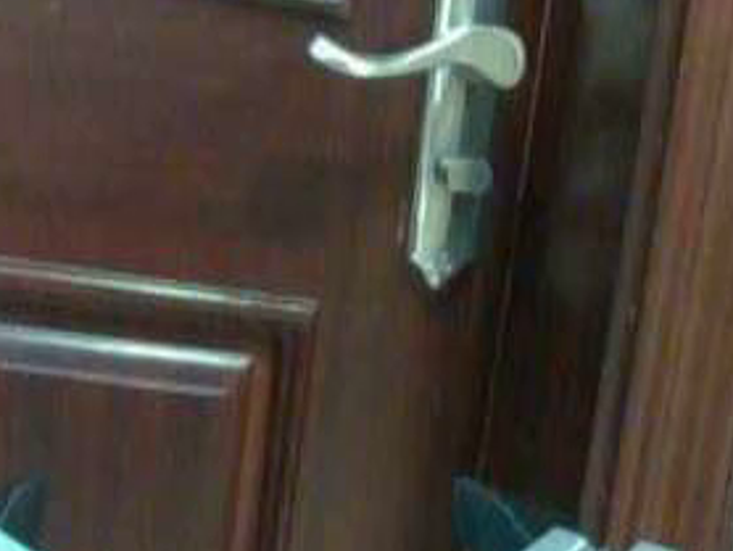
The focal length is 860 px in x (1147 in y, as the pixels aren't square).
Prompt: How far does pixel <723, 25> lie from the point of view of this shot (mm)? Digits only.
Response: 412

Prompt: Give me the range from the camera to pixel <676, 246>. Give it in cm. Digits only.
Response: 42.4

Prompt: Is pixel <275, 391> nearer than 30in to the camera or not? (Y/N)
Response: Y

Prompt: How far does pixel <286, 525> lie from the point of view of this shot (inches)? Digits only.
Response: 19.5

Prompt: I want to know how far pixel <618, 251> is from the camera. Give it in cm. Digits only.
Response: 43.6

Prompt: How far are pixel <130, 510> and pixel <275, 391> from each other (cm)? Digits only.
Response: 9.3

